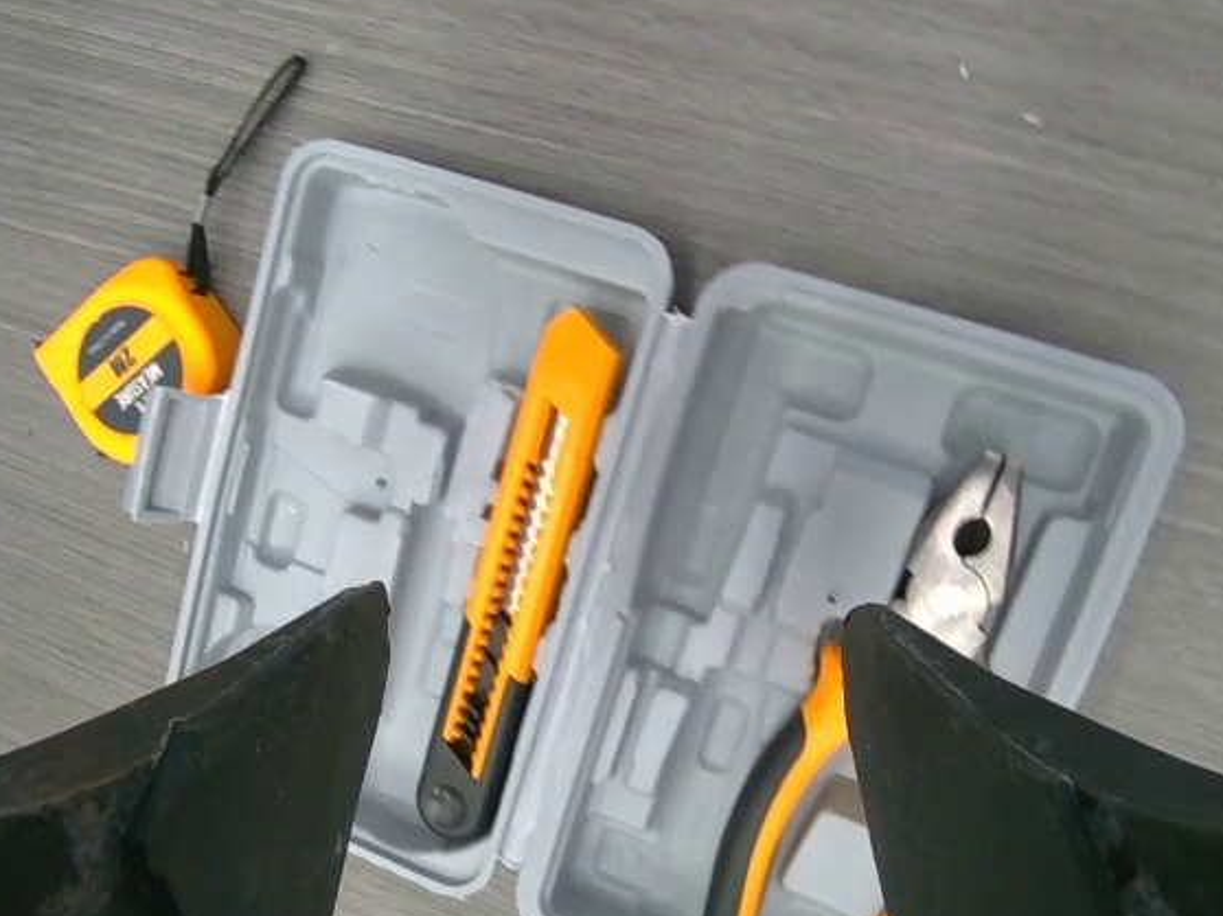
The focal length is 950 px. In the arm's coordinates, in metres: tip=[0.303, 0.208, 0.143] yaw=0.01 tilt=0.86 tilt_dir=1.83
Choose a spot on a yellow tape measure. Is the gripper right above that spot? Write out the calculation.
Yellow tape measure: pixel (143, 340)
Where the gripper would land: (731, 548)
Error right in the picture ~ -0.185 m
Error up in the picture ~ 0.060 m
Picture right, in the arm's axes = (cos(yaw), sin(yaw)) = (cos(0.01), sin(0.01)) = (1.000, 0.010)
Picture up, in the arm's axes = (-sin(yaw), cos(yaw)) = (-0.010, 1.000)
Move = error right * picture right + error up * picture up = -0.185 * (1.000, 0.010) + 0.060 * (-0.010, 1.000) = (-0.186, 0.058) m
New position = tip + move = (0.303, 0.208) + (-0.186, 0.058) = (0.117, 0.266) m
Distance to move = sqrt((-0.186)**2 + 0.058**2) = 0.195 m
Lined up (within 0.02 m)? 0.195 >= 0.02, so no
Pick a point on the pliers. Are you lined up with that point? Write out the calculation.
Pliers: pixel (956, 573)
Where the gripper would land: (731, 548)
Error right in the picture ~ 0.058 m
Error up in the picture ~ -0.004 m
Picture right, in the arm's axes = (cos(yaw), sin(yaw)) = (cos(0.01), sin(0.01)) = (1.000, 0.010)
Picture up, in the arm's axes = (-sin(yaw), cos(yaw)) = (-0.010, 1.000)
Move = error right * picture right + error up * picture up = 0.058 * (1.000, 0.010) + (-0.004) * (-0.010, 1.000) = (0.058, -0.003) m
New position = tip + move = (0.303, 0.208) + (0.058, -0.003) = (0.361, 0.205) m
Distance to move = sqrt(0.058**2 + (-0.003)**2) = 0.058 m
Lined up (within 0.02 m)? 0.058 >= 0.02, so no
